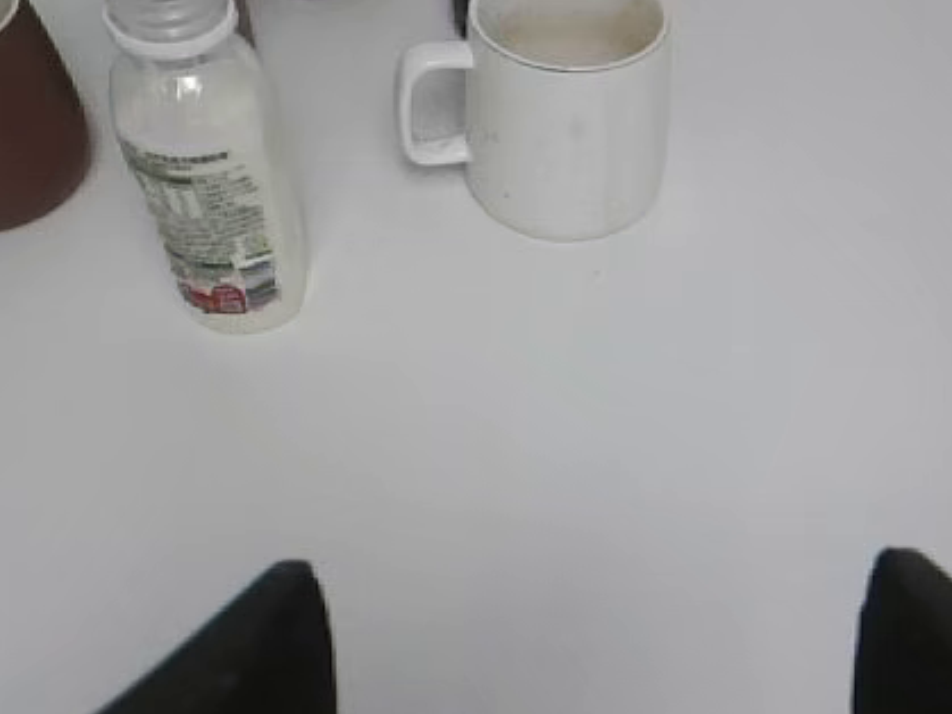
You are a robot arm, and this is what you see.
The gap from the gripper tips to the white mug is around 34.9 centimetres.
The gap from the gripper tips to the bottle at pixel <191, 101> is around 30.2 centimetres.
